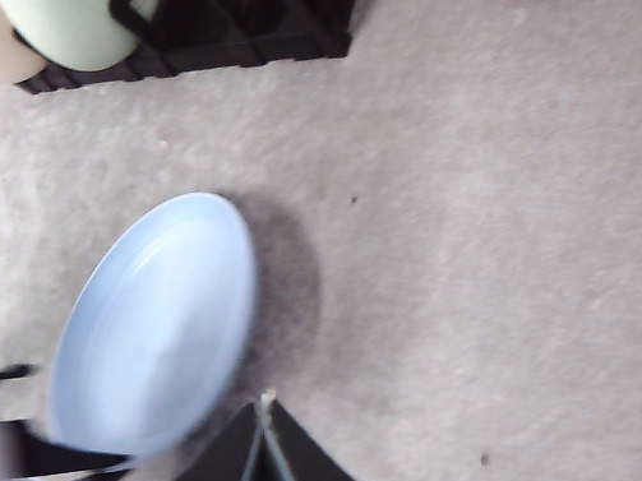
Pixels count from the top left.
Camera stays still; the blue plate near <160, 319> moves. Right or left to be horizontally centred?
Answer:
right
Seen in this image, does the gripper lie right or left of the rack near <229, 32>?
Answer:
right
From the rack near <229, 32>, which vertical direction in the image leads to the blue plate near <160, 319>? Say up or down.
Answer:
down
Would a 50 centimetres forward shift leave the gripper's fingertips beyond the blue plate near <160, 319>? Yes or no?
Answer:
yes
